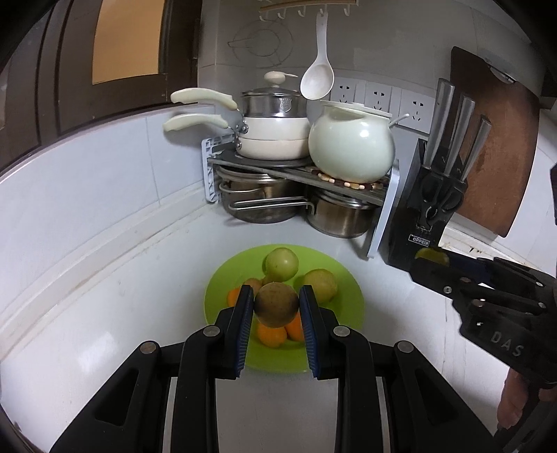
For my lab report, what is the width of the small brown round fruit at (275,304) in centimetres?
2.5 cm
Of the small brown round fruit at (275,304) and the green plate at (289,357), which one is farther from the camera?
the green plate
